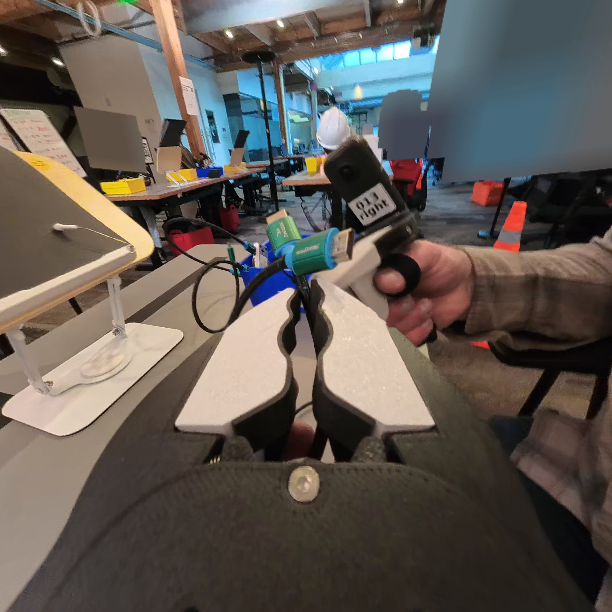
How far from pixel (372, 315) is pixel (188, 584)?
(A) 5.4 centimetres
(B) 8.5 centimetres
(B) 8.5 centimetres
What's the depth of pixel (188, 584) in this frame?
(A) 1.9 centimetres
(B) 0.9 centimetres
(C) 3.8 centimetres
(C) 3.8 centimetres
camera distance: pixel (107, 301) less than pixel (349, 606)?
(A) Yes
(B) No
(B) No
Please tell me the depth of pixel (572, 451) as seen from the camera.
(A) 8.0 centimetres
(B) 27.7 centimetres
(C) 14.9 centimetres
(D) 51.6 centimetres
(B) 27.7 centimetres
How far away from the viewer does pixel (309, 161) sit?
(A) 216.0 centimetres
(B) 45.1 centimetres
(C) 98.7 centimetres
(A) 216.0 centimetres
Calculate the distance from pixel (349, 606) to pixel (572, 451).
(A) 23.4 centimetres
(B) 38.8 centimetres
(B) 38.8 centimetres
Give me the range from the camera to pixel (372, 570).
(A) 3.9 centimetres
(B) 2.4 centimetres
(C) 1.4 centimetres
(A) 3.9 centimetres
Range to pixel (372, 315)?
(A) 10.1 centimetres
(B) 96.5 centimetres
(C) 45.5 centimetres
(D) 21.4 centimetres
(A) 10.1 centimetres
